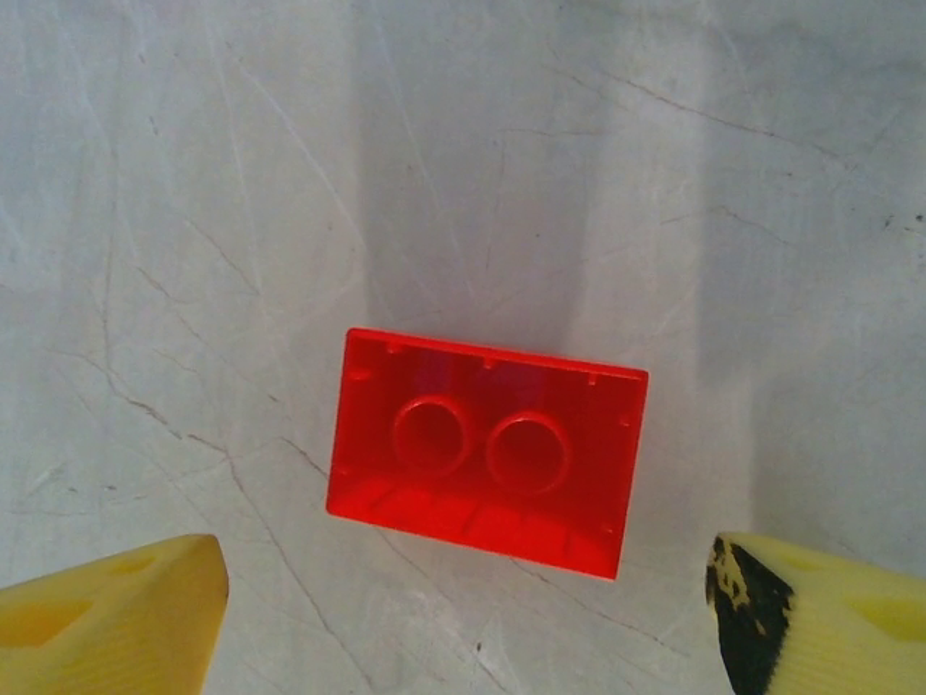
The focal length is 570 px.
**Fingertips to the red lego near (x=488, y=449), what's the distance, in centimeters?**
2.0 cm

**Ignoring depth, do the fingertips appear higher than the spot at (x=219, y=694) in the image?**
yes

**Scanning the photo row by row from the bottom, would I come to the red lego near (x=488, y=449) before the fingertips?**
no

